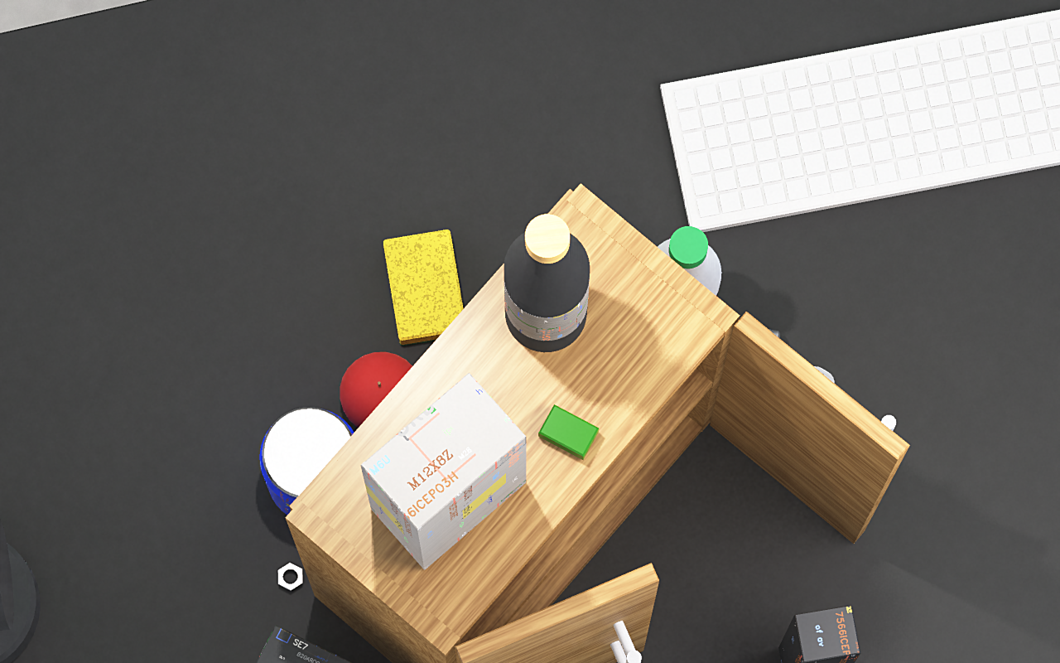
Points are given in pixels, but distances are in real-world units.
### how far between the spot at 1025,132 and the spot at 134,114
About 0.75 metres

### i need the depth for the keyboard at 867,122
About 3.16 metres

### distance camera the bottle at 546,286
About 2.58 metres

### Of the two, the box at 446,471 and the spot at 845,33, which is closest to the camera?
The box at 446,471

### Measured from the camera, is the block at 568,432 farther than the spot at 718,109? Return a boolean.
False

### How much distance separates the camera from the spot at 893,470?
About 2.78 metres

### How far away does the spot at 1005,31 sit from the point where this was shot?
About 3.18 metres

